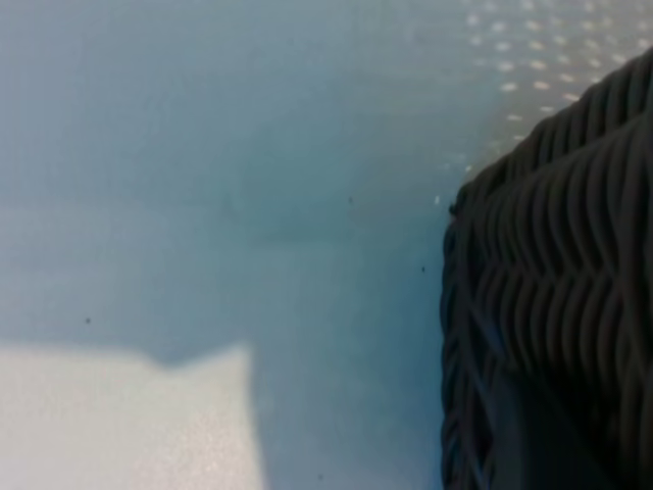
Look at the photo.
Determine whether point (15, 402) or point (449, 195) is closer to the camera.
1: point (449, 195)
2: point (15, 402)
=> 2: point (15, 402)
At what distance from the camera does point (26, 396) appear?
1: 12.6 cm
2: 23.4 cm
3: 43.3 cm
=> 1: 12.6 cm
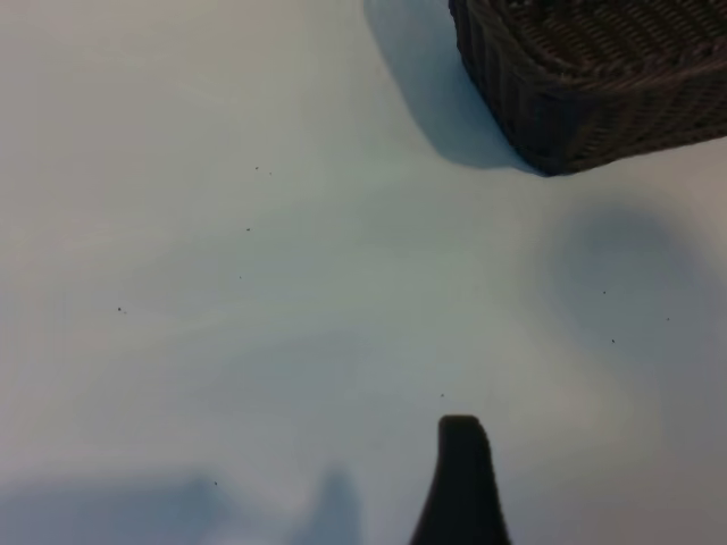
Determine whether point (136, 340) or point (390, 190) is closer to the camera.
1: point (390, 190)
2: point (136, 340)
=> 2: point (136, 340)
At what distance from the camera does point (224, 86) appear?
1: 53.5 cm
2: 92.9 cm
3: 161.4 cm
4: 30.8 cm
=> 4: 30.8 cm
